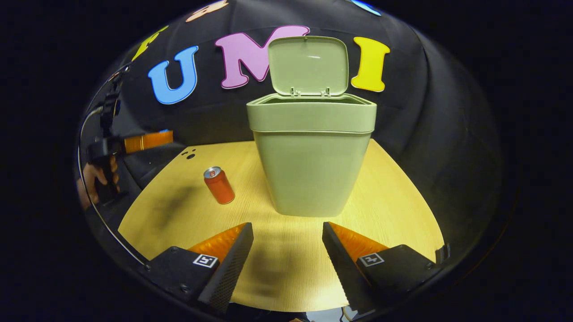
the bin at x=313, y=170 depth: 22.7 centimeters
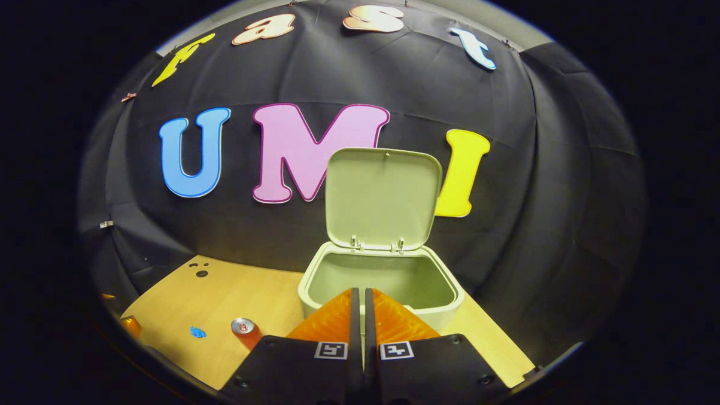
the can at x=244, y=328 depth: 23.5 centimeters
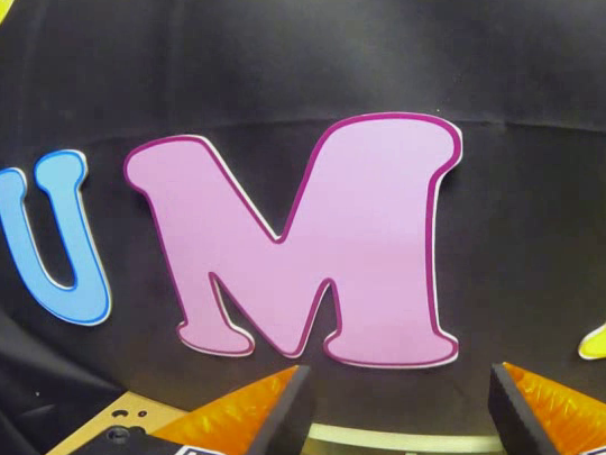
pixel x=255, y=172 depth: 32.2 centimeters
